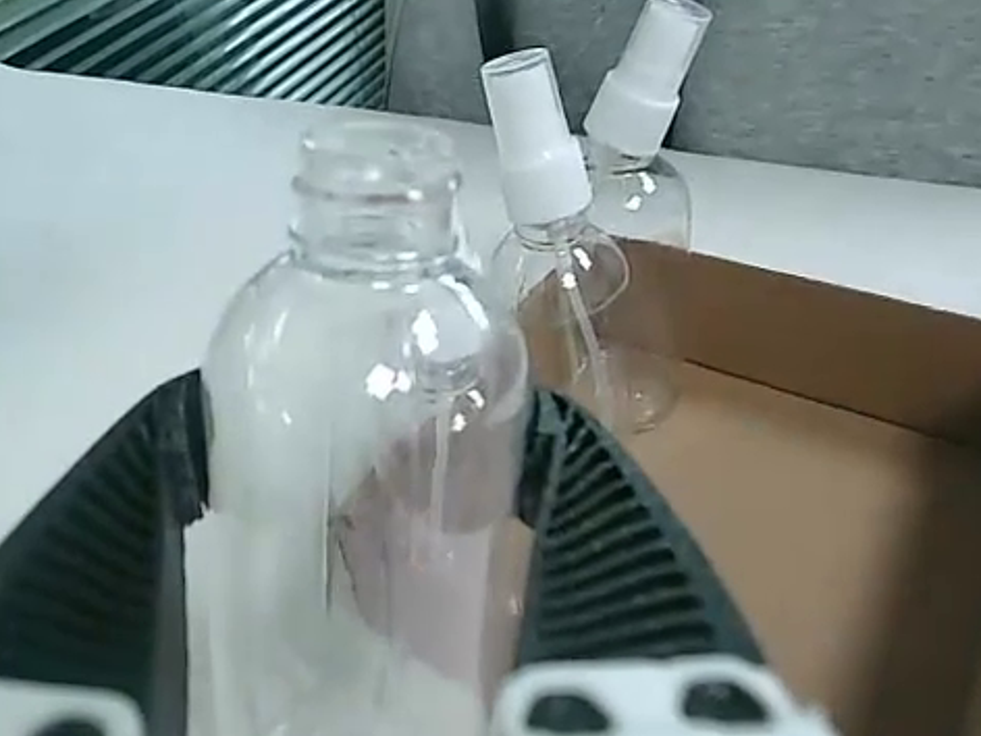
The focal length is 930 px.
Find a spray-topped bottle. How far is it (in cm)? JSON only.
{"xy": [560, 269], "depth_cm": 25.1}
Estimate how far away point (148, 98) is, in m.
0.65
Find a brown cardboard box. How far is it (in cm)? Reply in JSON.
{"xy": [844, 452], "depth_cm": 30.7}
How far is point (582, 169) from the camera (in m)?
0.24
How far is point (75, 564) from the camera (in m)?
0.09
